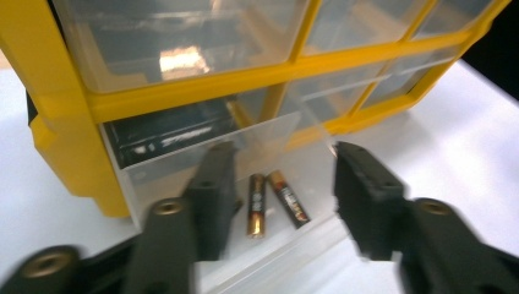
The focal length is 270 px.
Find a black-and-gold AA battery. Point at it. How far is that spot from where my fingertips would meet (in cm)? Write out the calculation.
Where the fingertips would meet: pixel (282, 164), depth ≈ 11.4 cm
Black-and-gold AA battery: pixel (285, 194), depth ≈ 20.6 cm
Ahead = object depth − fingertip depth = 20.6 − 11.4 = 9.2 cm
Right of the fingertips ≈ 1.1 cm
Down from the fingertips ≈ 2.9 cm
Straight-line distance = √(ahead² + right² + down²) = √(9.2² + 1.1² + 2.9²) = 9.7 cm
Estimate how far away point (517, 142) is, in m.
0.399
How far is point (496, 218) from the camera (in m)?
0.302
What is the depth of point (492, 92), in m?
0.474
